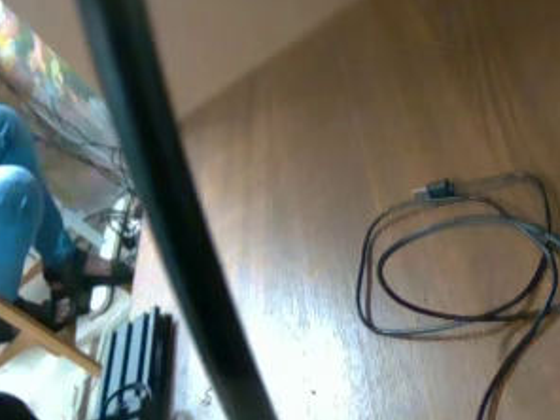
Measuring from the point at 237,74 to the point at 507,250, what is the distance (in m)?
0.508

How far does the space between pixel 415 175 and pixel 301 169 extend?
13.5cm

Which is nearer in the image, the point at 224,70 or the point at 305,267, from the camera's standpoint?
the point at 305,267

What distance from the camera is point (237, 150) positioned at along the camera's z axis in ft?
2.289

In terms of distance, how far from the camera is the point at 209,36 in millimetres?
781

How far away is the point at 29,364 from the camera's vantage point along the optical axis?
215.3cm

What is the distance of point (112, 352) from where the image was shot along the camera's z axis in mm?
556

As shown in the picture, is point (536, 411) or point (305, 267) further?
point (305, 267)

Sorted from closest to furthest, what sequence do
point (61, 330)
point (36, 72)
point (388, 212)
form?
1. point (388, 212)
2. point (61, 330)
3. point (36, 72)

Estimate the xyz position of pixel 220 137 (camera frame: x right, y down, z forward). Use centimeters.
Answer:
(-6.9, -8.5, 74.4)

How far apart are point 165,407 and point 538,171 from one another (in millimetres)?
341

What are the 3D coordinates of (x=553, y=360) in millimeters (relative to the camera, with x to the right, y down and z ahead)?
(153, 84, 326)

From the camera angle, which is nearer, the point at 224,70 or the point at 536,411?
the point at 536,411

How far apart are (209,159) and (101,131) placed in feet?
6.603

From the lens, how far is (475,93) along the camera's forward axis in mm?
516

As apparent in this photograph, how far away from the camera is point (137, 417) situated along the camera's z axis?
0.466 m

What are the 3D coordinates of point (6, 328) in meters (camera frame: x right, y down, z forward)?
(-0.793, 0.347, 1.826)

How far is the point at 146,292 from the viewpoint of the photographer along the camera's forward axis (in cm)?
62.4

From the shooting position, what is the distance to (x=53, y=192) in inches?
103.10

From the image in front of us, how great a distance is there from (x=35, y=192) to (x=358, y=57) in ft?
3.829

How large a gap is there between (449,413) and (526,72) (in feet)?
0.963

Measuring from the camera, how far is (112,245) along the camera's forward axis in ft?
7.884

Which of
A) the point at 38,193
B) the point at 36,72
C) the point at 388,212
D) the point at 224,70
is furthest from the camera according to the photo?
the point at 36,72
